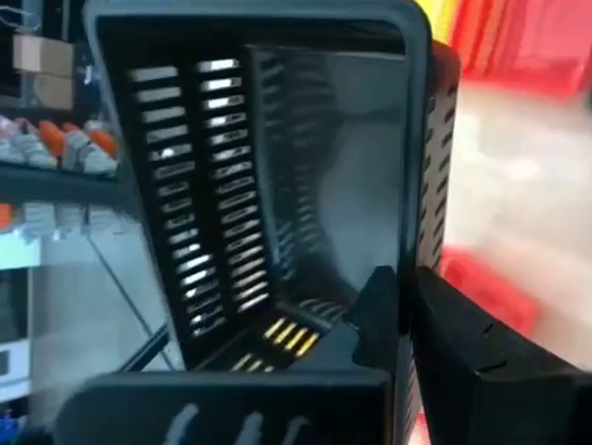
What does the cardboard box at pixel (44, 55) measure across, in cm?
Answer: 25.0
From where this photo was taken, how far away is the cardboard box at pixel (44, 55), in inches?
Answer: 119.5
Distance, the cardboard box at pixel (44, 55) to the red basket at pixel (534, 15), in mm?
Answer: 3734
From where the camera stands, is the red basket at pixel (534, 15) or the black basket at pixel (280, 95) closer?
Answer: black basket
